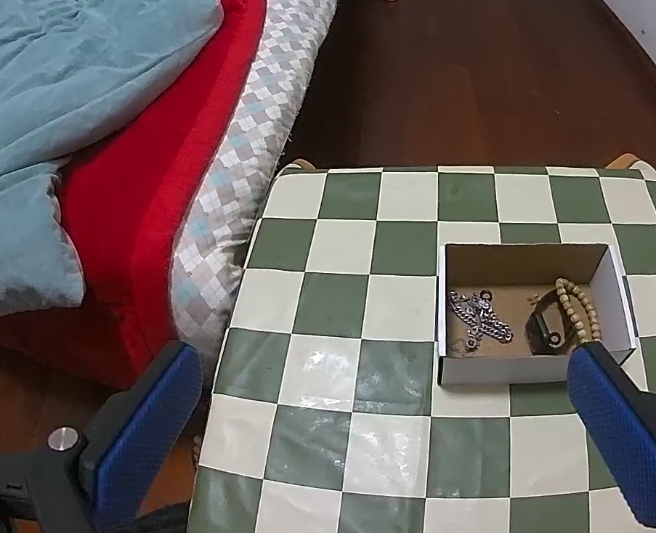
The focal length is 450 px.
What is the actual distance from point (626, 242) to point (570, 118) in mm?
996

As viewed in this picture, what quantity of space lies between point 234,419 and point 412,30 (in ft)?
5.82

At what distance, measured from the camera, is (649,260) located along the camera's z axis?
0.43 meters

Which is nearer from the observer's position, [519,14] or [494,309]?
[494,309]

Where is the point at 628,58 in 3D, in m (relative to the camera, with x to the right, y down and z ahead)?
(1.245, -0.848, 1.398)

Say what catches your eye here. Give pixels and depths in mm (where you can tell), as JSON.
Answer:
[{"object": "silver chain", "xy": [476, 317]}, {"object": "bed", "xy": [103, 128], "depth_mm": 637}, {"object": "small open cardboard box", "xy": [530, 368], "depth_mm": 363}, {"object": "green-and-cream checked table", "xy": [379, 412], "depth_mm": 413}, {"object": "black band", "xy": [541, 330]}]

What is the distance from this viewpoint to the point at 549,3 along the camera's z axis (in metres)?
1.75

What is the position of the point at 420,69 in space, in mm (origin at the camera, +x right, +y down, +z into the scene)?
(333, -727, 1510)

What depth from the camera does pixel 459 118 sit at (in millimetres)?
1313

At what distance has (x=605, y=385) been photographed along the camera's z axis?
0.283ft

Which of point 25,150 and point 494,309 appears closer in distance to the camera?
point 494,309

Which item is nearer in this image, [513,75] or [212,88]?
[212,88]

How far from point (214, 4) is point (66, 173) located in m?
0.50

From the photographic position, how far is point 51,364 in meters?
0.76

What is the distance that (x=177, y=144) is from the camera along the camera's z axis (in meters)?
0.63

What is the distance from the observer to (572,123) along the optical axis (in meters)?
1.22

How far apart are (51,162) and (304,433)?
0.53m

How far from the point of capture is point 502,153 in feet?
3.92
